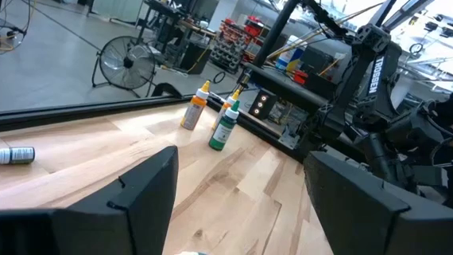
Along the approach axis, how far is the white-tipped bottle ahead of the jaws?
[a] 30 cm
[b] 16 cm
=> [b]
If you want to line up with the white-tipped bottle, is it a left or a right move?
[a] left
[b] right
=> [a]
